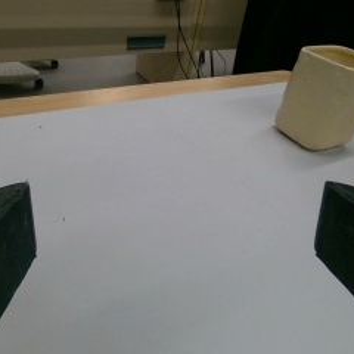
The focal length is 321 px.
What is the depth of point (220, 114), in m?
0.47
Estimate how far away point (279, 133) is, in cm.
43.9
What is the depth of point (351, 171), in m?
0.38
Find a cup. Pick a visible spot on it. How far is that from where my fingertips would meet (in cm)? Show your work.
Where the fingertips would meet: pixel (169, 198), depth ≈ 11.4 cm
Cup: pixel (329, 95), depth ≈ 36.0 cm
Ahead = object depth - fingertip depth = 36.0 - 11.4 = 24.6 cm
Right of the fingertips ≈ 20.3 cm
Down from the fingertips ≈ -10.1 cm
Distance = sqrt(ahead^2 + right^2 + down^2) = sqrt(24.6^2 + 20.3^2 + (-10.1)^2) = 33.5 cm
